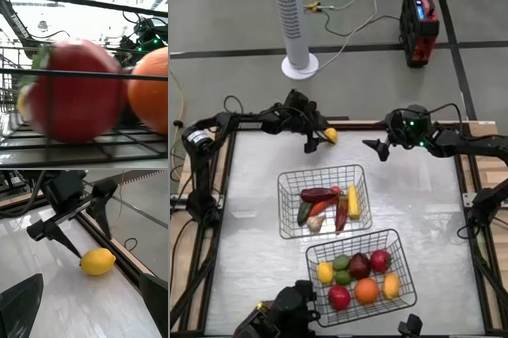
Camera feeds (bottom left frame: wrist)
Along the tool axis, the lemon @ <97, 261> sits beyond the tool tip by 17 cm.
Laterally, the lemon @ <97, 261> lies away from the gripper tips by 3 cm right.
